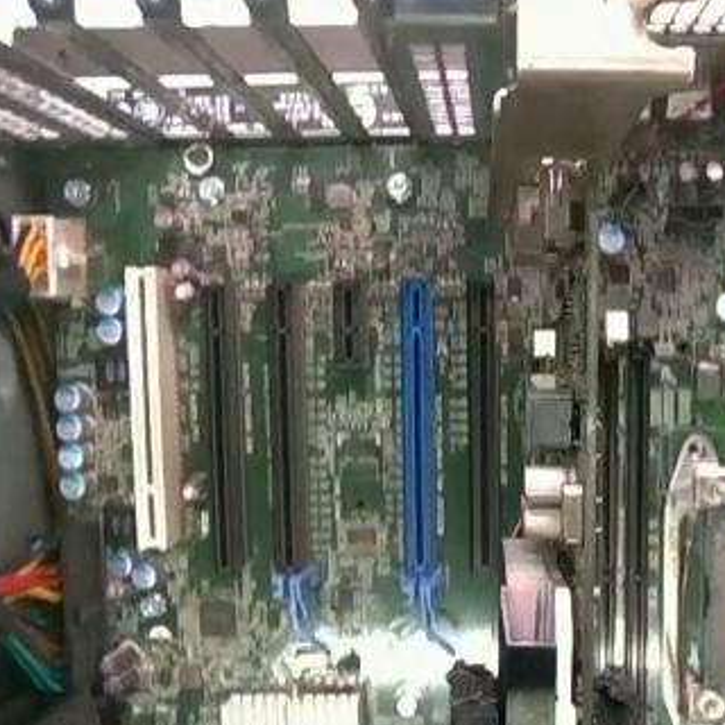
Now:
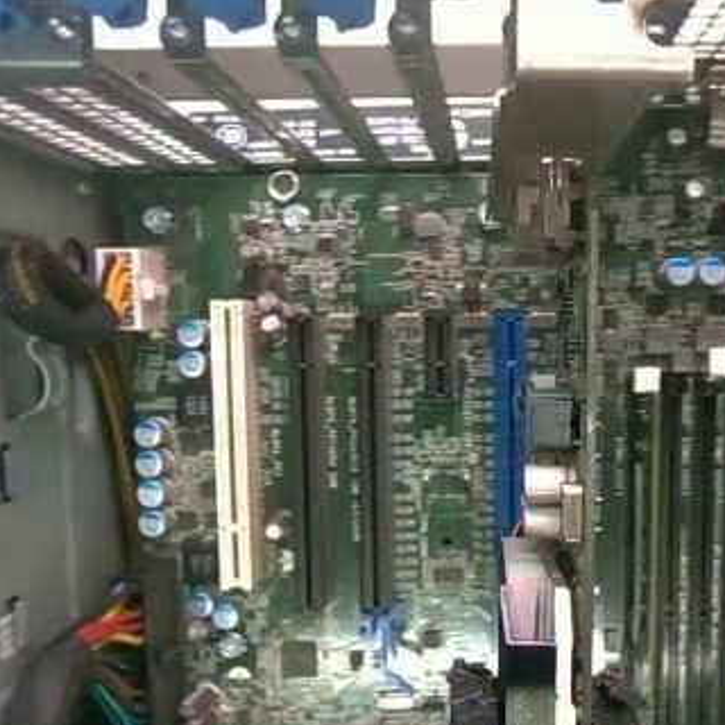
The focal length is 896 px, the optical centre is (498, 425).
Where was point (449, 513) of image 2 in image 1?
[362, 476]
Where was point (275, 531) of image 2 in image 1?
[191, 493]
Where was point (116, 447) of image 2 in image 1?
[38, 412]
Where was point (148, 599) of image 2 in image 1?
[67, 558]
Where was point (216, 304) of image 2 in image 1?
[130, 272]
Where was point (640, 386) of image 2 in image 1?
[537, 350]
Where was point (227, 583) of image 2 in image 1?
[144, 542]
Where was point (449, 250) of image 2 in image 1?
[359, 221]
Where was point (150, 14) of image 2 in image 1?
out of view
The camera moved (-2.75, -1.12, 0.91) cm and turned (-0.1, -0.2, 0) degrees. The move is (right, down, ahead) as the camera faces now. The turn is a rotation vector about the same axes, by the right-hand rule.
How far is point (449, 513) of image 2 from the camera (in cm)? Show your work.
Match in image 1: (362, 476)
Lens distortion: small
With the camera's turn undone = (362, 476) rotated by (0.1, 0.2, 0) degrees = (365, 474)
Shift in x = 365 - 449 = -84 px
Pixels from centre = 365 - 498 = -133 px
Depth = (focal length * move right - pixels from centre * move ahead) / shift = (896 * (-2.75) - (-133) * 0.91) / (-84) = (-2464 - (-121.03)) / (-84) = -2342.97 / (-84) = 27.9 cm
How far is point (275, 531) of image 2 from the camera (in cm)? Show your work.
Match in image 1: (191, 493)
Lens distortion: small
With the camera's turn undone = (191, 493) rotated by (0.1, 0.2, 0) degrees = (195, 491)
Shift in x = 195 - 275 = -80 px
Pixels from centre = 195 - 498 = -303 px
Depth = (focal length * move right - pixels from centre * move ahead) / shift = (896 * (-2.75) - (-303) * 0.91) / (-80) = (-2464 - (-275.73)) / (-80) = -2188.27 / (-80) = 27.4 cm
